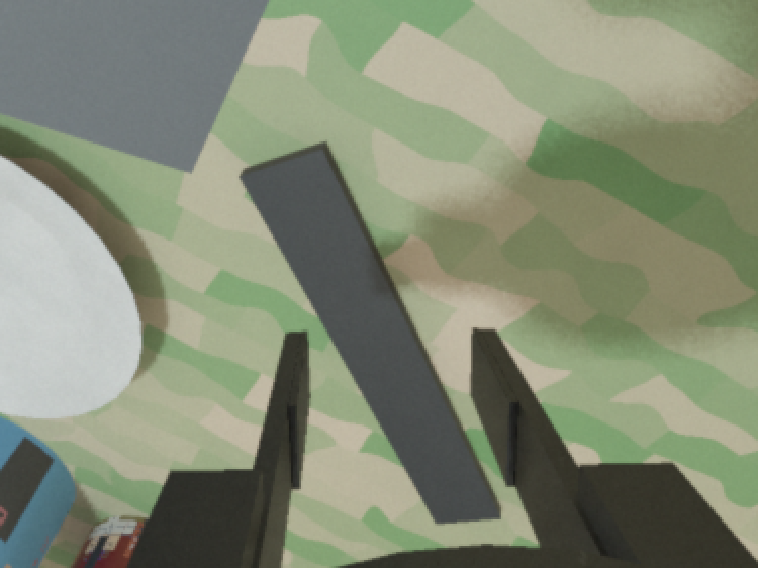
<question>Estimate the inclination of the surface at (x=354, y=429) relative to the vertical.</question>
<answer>90°</answer>
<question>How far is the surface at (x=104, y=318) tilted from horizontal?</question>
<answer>26°</answer>
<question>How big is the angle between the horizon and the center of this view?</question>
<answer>51°</answer>
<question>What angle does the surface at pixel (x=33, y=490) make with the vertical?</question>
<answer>2°</answer>
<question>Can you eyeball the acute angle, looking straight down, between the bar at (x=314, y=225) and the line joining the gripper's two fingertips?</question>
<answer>67°</answer>
